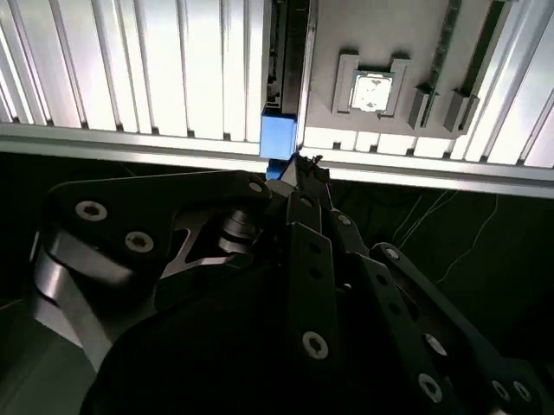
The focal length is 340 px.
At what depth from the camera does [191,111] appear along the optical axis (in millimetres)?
359

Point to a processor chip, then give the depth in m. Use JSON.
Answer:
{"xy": [371, 91], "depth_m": 0.315}

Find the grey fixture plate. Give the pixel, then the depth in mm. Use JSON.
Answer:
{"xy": [363, 35], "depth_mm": 300}

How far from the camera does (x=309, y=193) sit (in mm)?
143

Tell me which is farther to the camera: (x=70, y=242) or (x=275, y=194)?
(x=275, y=194)

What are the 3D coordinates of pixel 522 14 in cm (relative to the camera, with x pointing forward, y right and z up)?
(29.1, 21.2, 16.5)

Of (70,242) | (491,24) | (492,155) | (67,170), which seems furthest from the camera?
(67,170)

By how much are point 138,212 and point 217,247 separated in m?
0.035

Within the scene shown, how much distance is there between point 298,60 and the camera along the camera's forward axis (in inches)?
7.10

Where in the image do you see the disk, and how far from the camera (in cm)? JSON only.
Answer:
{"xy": [280, 137], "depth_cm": 20.0}

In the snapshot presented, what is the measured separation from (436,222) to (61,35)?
1.397 meters

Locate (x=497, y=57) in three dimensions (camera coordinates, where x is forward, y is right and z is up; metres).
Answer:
(0.310, 0.203, 0.136)

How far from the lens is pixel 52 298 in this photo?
0.078 metres

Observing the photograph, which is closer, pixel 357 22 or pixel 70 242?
pixel 70 242

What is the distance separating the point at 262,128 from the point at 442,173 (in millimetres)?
267

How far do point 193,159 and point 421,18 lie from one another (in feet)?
0.857

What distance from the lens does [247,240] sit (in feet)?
0.372

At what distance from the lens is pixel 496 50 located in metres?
0.308

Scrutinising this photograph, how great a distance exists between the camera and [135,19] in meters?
0.312

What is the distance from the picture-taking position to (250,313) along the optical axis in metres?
0.075
